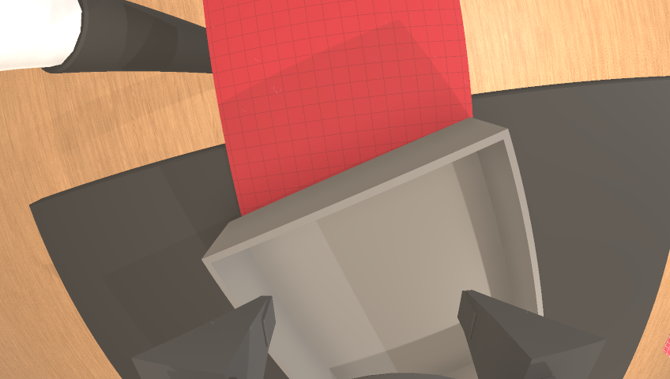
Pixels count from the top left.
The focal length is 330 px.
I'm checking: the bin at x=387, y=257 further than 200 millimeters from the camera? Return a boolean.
True
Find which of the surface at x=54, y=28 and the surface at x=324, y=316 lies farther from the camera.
The surface at x=324, y=316
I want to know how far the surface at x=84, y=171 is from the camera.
About 1045 millimeters
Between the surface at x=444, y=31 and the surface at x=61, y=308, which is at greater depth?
The surface at x=61, y=308
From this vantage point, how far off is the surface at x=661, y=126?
About 251 millimeters
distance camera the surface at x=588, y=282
About 312 millimeters
